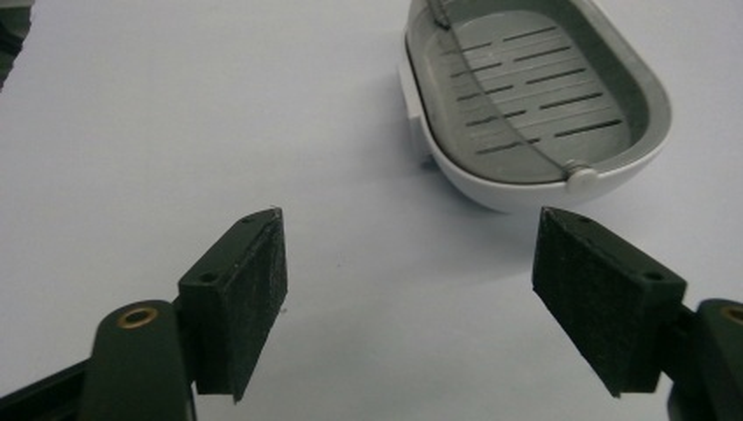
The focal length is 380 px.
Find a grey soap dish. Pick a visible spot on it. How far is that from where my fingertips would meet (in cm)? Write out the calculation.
Where the fingertips would meet: pixel (404, 235), depth ≈ 11.4 cm
Grey soap dish: pixel (537, 100), depth ≈ 16.3 cm
Ahead = object depth - fingertip depth = 16.3 - 11.4 = 4.9 cm
Right of the fingertips ≈ 6.2 cm
Down from the fingertips ≈ -5.5 cm
Distance = √(ahead² + right² + down²) = √(4.9² + 6.2² + (-5.5)²) = 9.6 cm
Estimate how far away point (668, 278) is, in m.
0.066
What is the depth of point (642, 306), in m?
0.066
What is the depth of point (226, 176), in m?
0.172
